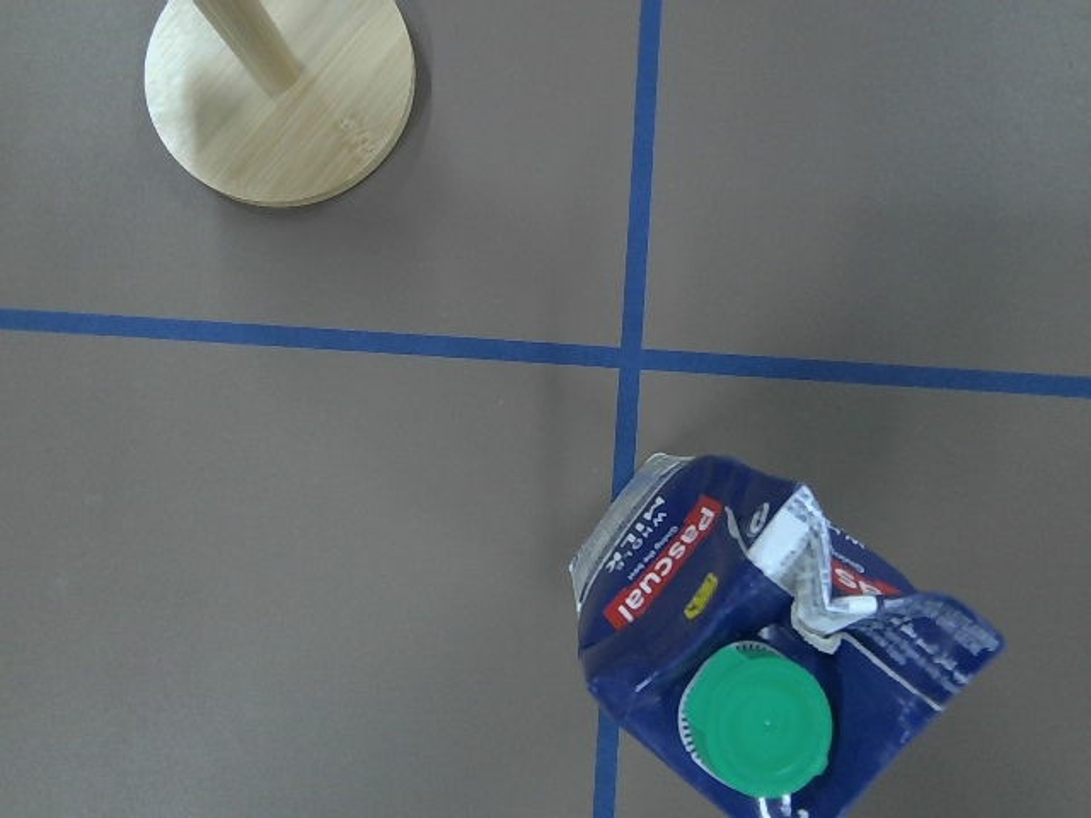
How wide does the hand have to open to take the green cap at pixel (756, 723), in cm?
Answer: 3.4
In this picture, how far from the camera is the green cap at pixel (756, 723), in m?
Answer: 0.172
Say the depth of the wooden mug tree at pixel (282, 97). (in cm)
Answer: 36.5
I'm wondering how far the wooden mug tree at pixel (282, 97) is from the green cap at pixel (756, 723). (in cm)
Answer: 33.2
